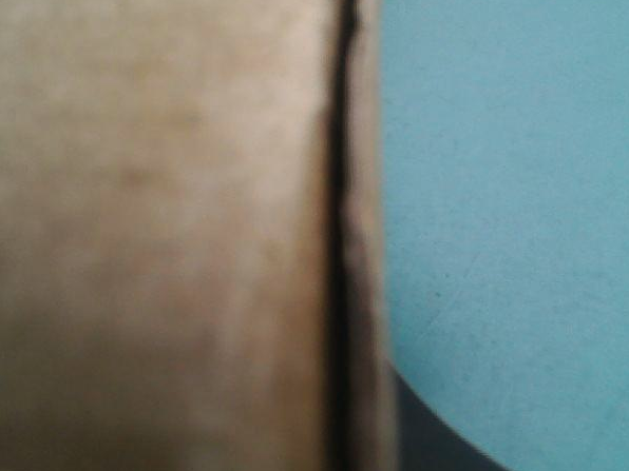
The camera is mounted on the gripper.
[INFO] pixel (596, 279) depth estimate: 9 inches
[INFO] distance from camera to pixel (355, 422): 3 inches
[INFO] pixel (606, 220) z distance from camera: 9 inches
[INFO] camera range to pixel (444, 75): 10 inches
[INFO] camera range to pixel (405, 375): 9 inches
